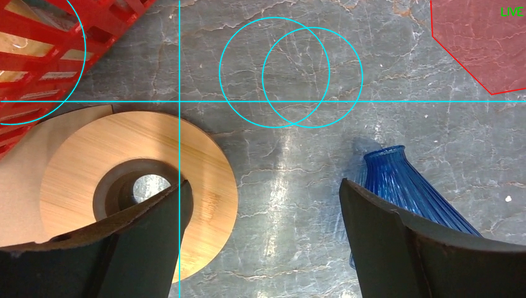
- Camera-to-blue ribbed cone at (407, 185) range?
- 195mm
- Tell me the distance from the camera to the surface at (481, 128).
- 248mm
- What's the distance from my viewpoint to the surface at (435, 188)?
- 249mm
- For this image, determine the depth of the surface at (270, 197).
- 216mm
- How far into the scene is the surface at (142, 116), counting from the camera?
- 163mm
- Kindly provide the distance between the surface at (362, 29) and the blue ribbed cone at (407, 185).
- 124mm
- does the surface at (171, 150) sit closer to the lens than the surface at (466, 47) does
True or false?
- true
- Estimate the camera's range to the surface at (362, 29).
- 208mm
